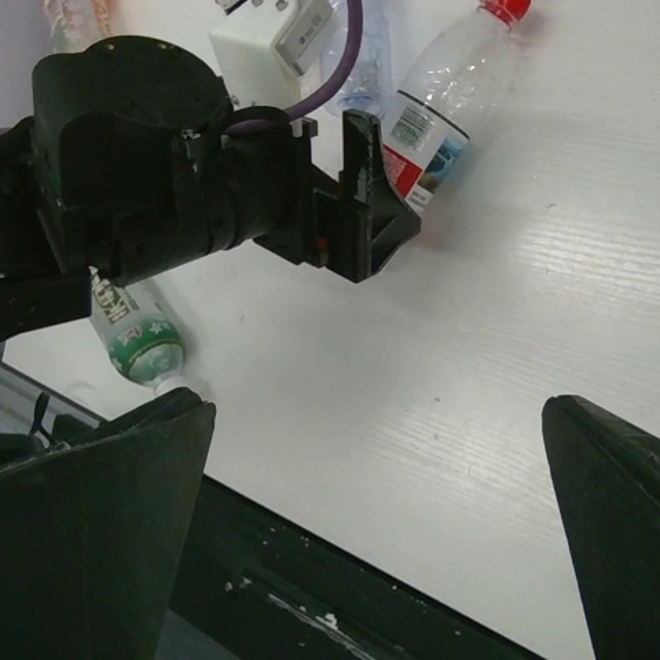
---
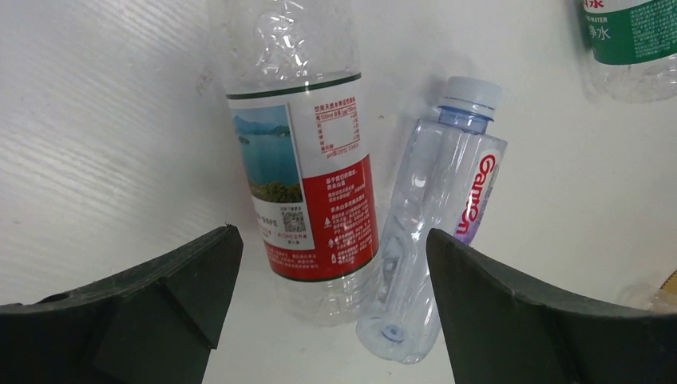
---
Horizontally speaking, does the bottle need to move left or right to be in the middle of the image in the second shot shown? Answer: left
